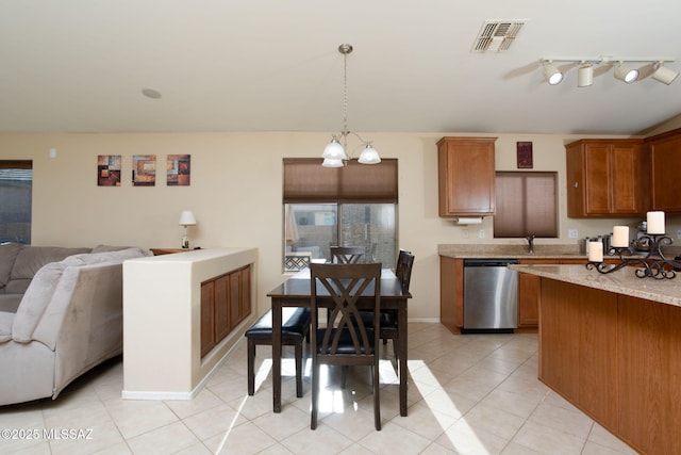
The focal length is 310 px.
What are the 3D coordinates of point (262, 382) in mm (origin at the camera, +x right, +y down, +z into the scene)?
(-612, 1207, 2391)

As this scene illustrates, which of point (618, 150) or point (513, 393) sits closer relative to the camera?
point (513, 393)

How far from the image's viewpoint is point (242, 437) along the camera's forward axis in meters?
1.75

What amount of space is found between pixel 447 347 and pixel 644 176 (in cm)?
332

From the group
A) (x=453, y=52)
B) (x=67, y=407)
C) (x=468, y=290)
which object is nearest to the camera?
(x=67, y=407)

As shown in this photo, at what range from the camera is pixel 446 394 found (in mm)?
2199

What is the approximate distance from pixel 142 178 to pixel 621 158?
6.07m

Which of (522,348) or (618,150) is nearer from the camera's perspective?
(522,348)

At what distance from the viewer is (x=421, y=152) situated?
402 centimetres

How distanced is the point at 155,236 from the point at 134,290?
83.8 inches

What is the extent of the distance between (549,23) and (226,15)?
256 cm

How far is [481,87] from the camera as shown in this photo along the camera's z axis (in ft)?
10.4

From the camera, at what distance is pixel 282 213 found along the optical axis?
13.2ft

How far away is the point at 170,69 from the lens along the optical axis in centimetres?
293

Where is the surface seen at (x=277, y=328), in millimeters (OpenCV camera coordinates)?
(-408, 652, 1971)

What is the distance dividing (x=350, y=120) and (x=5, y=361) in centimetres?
361

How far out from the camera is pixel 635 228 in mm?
4055

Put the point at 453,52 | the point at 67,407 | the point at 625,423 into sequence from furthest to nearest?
the point at 453,52 → the point at 67,407 → the point at 625,423

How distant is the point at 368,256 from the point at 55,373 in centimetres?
313

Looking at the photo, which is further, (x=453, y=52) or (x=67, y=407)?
(x=453, y=52)

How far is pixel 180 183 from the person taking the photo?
13.1 ft

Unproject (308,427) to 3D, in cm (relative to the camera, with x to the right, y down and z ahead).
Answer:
(-20, 120, 184)

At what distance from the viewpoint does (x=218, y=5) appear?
7.49 feet
